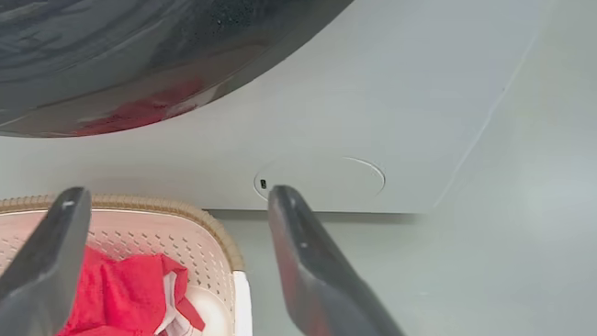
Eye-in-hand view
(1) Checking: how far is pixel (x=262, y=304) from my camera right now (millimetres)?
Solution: Approx. 422 millimeters.
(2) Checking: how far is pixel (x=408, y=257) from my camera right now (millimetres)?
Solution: Approx. 468 millimeters.
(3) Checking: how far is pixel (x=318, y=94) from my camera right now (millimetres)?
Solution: Approx. 322 millimeters.
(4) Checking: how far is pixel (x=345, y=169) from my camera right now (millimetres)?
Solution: Approx. 400 millimeters.
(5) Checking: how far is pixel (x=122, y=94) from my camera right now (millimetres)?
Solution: Approx. 264 millimeters.
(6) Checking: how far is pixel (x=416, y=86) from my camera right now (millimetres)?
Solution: Approx. 319 millimeters.
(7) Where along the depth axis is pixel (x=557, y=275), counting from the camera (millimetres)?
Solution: Approx. 453 millimeters.
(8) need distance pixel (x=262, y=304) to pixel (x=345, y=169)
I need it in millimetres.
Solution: Approx. 147 millimeters.
